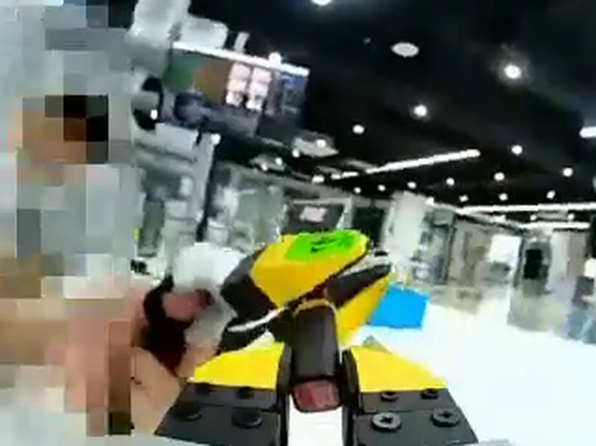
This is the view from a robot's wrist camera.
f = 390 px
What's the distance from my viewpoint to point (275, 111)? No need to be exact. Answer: Maybe 175 centimetres.
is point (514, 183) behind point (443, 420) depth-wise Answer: Yes.
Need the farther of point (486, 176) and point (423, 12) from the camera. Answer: It's point (486, 176).
